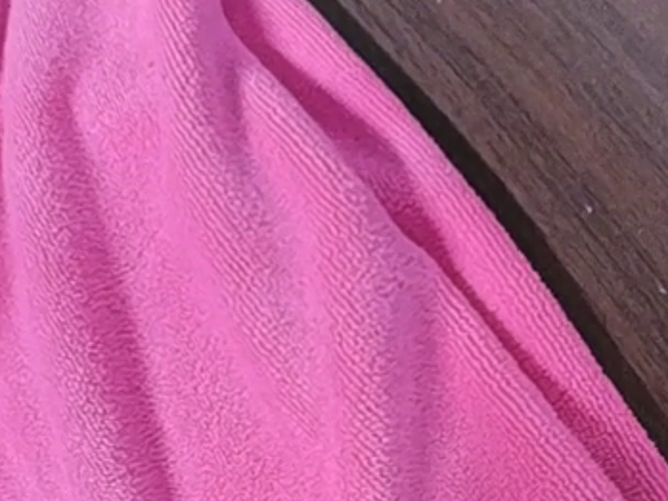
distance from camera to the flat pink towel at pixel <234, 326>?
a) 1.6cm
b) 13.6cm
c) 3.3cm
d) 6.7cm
b)
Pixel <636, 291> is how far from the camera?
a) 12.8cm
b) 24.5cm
a)
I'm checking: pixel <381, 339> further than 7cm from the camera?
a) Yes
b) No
a)
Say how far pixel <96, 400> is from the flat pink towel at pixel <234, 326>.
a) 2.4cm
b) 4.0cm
b)
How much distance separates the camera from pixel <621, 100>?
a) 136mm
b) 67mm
a)
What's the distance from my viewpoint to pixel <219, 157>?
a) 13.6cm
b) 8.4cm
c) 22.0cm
a)
